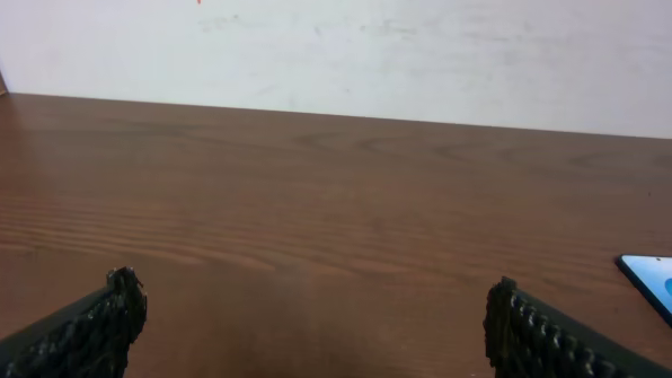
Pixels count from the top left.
| fingertips to the phone at column 647, row 270 | 38.9 cm. |
